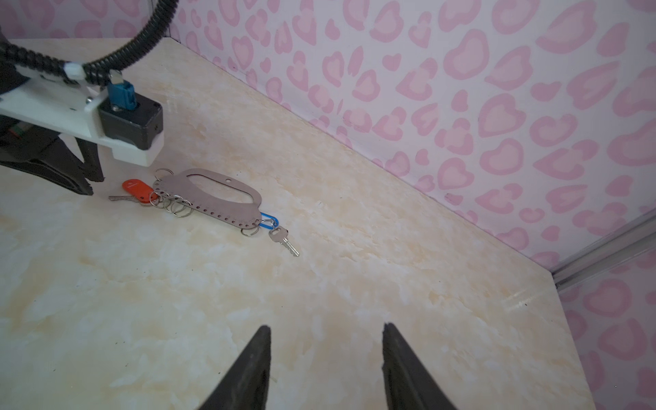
The range from the camera to point (210, 365) is 21.2 centimetres.
Of point (161, 20) and point (373, 63), the one sitting further away is point (373, 63).
In camera coordinates, point (146, 229) has a depth of 27.6 centimetres.
distance from point (130, 131) to point (373, 63) is roughly 46.0 centimetres
